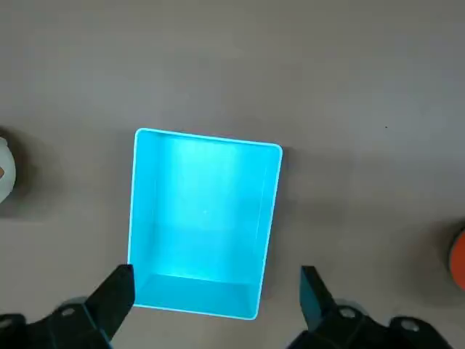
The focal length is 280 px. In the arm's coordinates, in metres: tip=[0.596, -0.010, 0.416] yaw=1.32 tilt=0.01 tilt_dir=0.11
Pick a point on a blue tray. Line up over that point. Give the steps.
Blue tray: at (202, 199)
Going straight down, the gripper lands at: (232, 175)
Offset right in the image: about -0.060 m
Offset up in the image: about -0.051 m
Image right, in the arm's axes = (cos(yaw), sin(yaw)) = (cos(1.32), sin(1.32)) = (0.248, 0.969)
Image up, in the arm's axes = (-sin(yaw), cos(yaw)) = (-0.969, 0.248)
Move = offset right * image right + offset up * image up = -0.060 * (0.248, 0.969) + (-0.051) * (-0.969, 0.248) = (0.035, -0.071) m
New position = tip + move = (0.596, -0.010) + (0.035, -0.071) = (0.631, -0.081) m
Length of the move = sqrt(0.035^2 + (-0.071)^2) = 0.079 m
Lined up before moving (within 0.02 m)? 0.079 >= 0.02, so no
